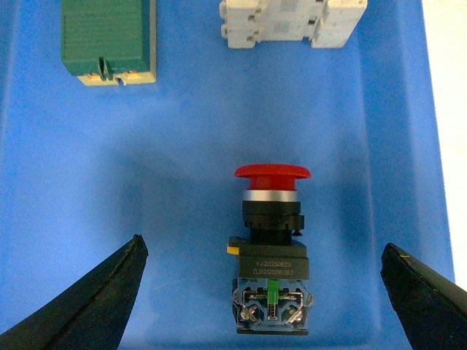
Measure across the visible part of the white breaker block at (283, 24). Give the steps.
True size ≈ 7.3 cm
Edges: (222, 24), (356, 24)
Size in pixels = 356 − 222 = 134 px
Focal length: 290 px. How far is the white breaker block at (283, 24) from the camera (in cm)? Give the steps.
Distance from the camera = focal length × true size ÷ size in pixels = 290 × 7.3 ÷ 134 = 15.8 cm
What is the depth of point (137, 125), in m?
0.177
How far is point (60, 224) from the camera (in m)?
0.169
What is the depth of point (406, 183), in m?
0.146
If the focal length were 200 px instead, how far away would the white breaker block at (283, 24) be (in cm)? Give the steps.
Distance from the camera = focal length × true size ÷ size in pixels = 200 × 7.3 ÷ 134 = 10.9 cm
